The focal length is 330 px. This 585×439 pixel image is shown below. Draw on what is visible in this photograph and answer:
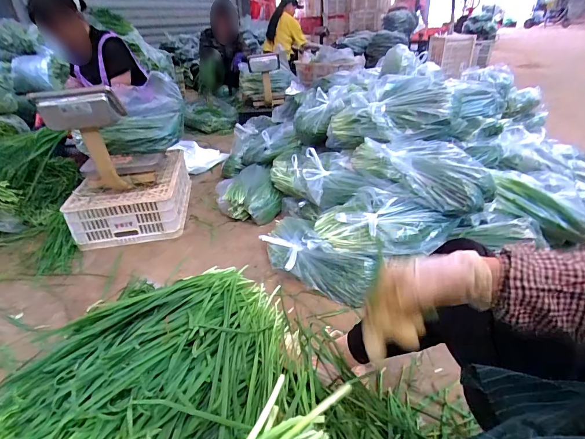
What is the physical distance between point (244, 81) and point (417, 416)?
2443 millimetres

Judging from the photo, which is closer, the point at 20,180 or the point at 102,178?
the point at 102,178

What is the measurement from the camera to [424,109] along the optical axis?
114.5 cm

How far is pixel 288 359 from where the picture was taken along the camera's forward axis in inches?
29.87

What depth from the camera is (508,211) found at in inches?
41.26

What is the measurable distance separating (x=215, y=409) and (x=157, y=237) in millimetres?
993

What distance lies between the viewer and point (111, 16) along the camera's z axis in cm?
199.4

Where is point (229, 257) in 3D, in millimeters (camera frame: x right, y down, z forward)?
(-243, 145, 1253)

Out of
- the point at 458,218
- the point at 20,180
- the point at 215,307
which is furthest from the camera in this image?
the point at 20,180

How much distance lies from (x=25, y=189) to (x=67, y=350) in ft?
4.242

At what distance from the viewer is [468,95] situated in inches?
49.49

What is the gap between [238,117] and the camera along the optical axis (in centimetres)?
262.8

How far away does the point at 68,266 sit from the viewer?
47.83 inches

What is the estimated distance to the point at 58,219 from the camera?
150.5 centimetres

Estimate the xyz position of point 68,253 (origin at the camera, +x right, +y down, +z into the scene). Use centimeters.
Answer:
(-86.2, 13.0, 126.2)

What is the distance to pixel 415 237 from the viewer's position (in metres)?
0.988

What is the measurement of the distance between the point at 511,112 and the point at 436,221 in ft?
4.801

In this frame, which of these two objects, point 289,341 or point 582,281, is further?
point 289,341

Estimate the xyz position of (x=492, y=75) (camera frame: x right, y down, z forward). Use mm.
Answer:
(1319, -952, 2167)

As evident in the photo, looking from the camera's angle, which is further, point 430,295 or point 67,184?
point 67,184

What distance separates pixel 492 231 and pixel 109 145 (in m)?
1.447

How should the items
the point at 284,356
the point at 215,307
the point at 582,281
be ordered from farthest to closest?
the point at 284,356
the point at 215,307
the point at 582,281

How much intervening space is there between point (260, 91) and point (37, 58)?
1477 mm
